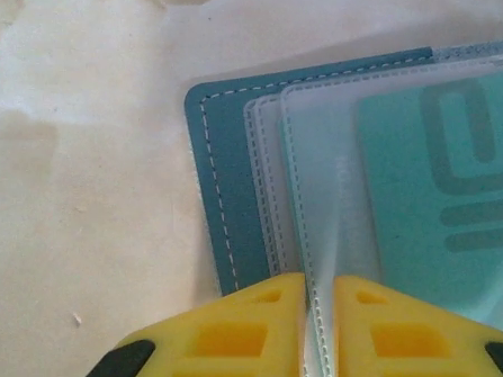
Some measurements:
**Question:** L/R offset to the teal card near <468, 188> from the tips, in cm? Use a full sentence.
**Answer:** Relative to the jaws, the side-to-side position of the teal card near <468, 188> is 3.3 centimeters right.

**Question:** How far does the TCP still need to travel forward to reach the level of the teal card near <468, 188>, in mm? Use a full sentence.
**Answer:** The forward distance from the fingertips along the approach axis to the teal card near <468, 188> is 13 millimeters.

